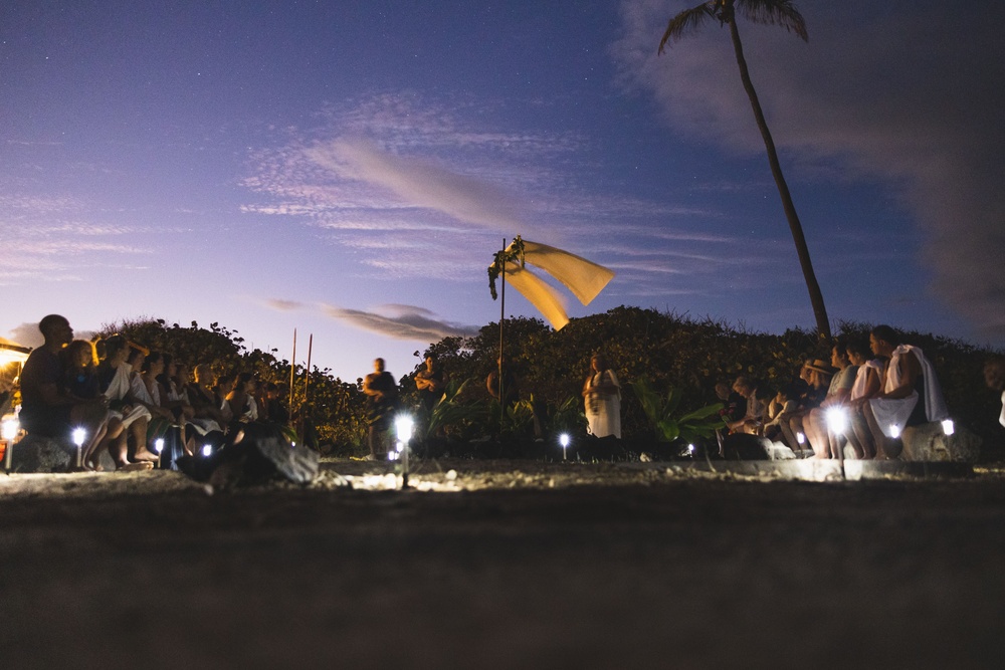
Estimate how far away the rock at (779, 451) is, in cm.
961.7
